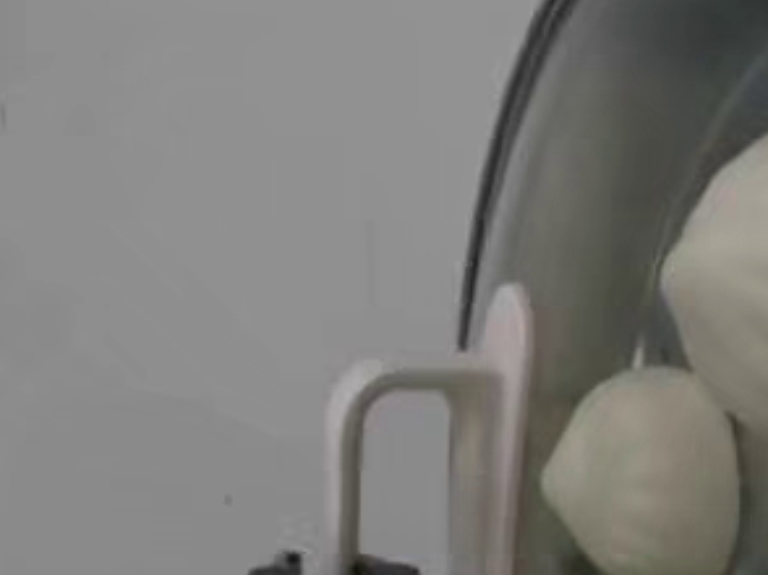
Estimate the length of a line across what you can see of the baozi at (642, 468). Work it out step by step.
Actual size ≈ 7.2 cm
Edge pixels: (588, 396), (722, 574)
Size in the image = sqrt((722 - 588)^2 + (574 - 396)^2) = 223 px
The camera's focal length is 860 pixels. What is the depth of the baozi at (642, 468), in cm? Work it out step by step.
Distance from the camera = focal length * actual size / size in the image = 860 * 7.2 / 223 = 27.8 cm
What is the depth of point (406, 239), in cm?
52.5
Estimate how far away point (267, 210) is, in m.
0.520
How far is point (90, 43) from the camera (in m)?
0.507
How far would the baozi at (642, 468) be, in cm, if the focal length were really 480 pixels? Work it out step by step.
Distance from the camera = focal length * actual size / size in the image = 480 * 7.2 / 223 = 15.5 cm
